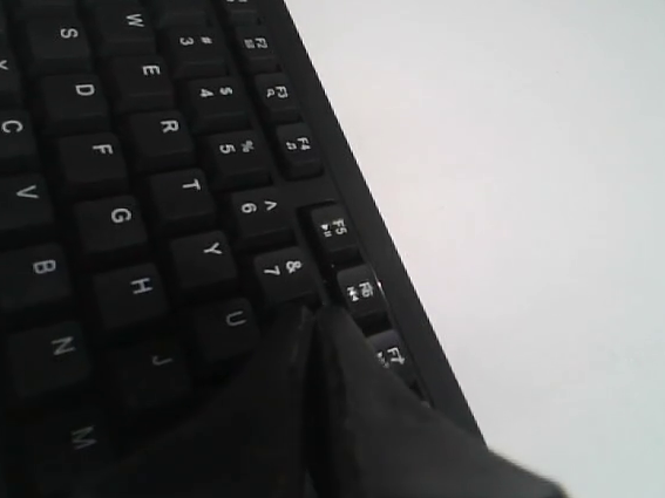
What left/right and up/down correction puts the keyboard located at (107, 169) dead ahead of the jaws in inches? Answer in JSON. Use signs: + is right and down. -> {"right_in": -2.0, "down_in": -1.3}
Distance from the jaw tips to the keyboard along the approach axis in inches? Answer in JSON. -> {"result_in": 1.5}
